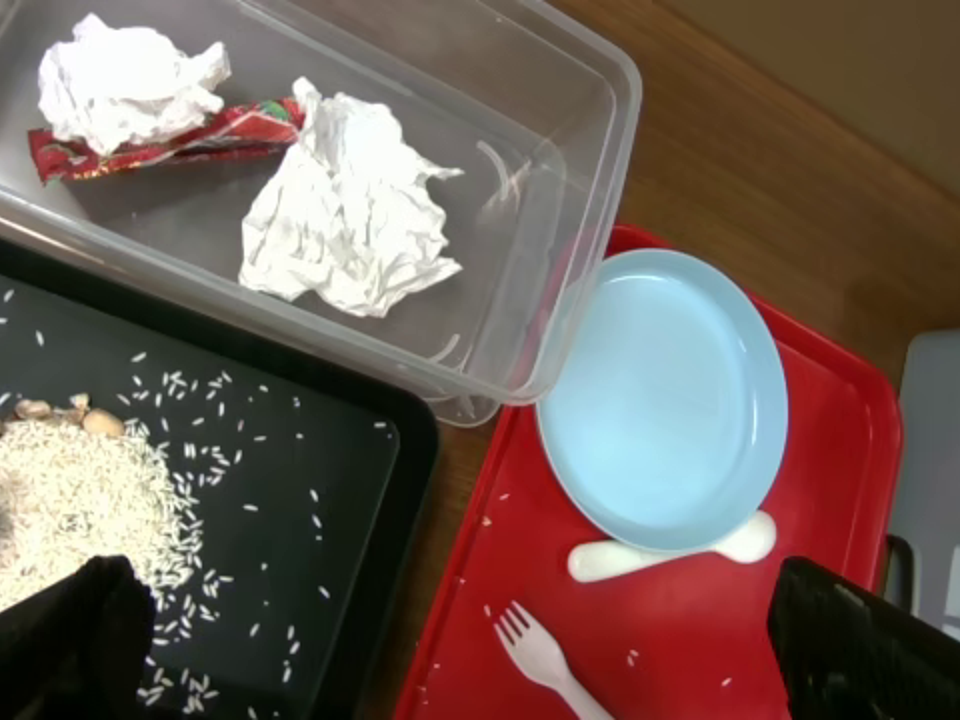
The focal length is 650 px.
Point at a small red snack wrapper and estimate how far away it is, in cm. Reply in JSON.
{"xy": [249, 131], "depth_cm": 32.4}
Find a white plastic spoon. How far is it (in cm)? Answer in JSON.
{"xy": [605, 559], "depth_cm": 38.0}
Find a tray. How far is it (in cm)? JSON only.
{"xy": [657, 629], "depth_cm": 39.3}
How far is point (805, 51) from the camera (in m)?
0.47
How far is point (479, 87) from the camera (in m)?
0.37
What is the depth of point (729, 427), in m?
0.43
